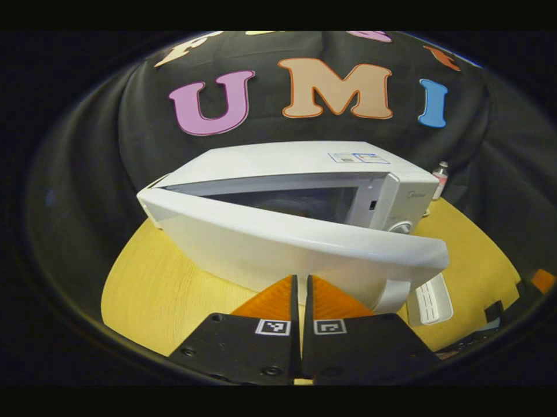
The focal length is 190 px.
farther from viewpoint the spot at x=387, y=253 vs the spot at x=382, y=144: spot at x=382, y=144
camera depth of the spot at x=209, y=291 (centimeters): 32.8
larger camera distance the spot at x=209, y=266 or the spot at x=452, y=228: spot at x=452, y=228
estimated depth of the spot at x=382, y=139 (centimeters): 50.3
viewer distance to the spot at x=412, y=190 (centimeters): 19.3
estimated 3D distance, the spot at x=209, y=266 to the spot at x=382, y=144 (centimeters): 62.6
